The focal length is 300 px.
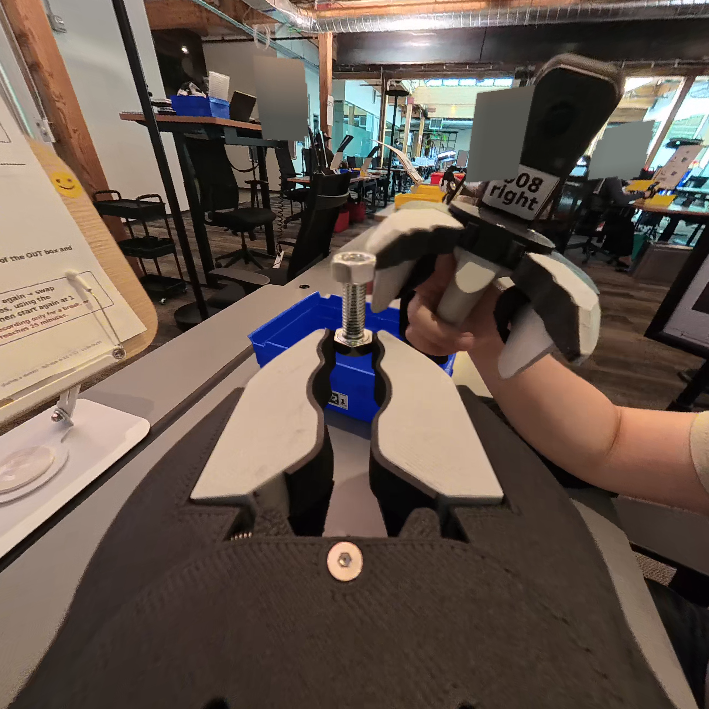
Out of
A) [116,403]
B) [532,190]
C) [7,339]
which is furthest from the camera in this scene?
[116,403]

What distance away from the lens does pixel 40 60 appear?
1836 mm

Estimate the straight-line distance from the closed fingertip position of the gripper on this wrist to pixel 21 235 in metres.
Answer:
0.351

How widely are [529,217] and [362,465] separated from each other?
1.046 feet

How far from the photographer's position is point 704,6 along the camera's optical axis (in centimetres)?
356.2

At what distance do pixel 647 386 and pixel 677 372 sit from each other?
1.138 feet

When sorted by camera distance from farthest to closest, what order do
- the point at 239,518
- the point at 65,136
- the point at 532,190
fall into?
the point at 65,136
the point at 532,190
the point at 239,518

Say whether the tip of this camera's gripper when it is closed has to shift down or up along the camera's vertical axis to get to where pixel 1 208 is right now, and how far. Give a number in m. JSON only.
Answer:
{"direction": "up", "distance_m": 0.121}

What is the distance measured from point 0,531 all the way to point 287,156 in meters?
5.139

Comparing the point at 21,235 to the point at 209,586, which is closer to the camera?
the point at 209,586

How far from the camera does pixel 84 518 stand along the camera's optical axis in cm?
31.2

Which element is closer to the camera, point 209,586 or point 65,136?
point 209,586

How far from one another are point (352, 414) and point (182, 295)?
8.333ft

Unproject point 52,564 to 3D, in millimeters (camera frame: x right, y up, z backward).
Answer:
(-281, -196, -277)

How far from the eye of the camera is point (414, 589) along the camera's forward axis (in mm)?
47

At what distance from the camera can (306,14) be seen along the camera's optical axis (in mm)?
4537

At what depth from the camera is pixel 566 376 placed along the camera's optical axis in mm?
334

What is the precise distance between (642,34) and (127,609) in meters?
7.132

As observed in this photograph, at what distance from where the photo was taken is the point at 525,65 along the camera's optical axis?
15.690 ft

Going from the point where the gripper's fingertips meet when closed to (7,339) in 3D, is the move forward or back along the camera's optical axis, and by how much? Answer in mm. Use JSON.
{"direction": "forward", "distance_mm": 118}

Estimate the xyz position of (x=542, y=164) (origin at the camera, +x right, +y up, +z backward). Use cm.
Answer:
(11.7, 11.9, -18.5)

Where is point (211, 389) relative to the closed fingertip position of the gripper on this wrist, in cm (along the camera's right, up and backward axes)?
(-23.9, -6.7, -35.3)

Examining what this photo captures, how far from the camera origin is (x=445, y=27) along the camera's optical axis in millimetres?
4286

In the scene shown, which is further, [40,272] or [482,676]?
[40,272]

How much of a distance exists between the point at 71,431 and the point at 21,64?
2.995 m

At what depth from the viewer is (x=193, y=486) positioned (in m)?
0.066

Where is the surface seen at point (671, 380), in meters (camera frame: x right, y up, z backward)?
(1.922, -0.155, -1.801)
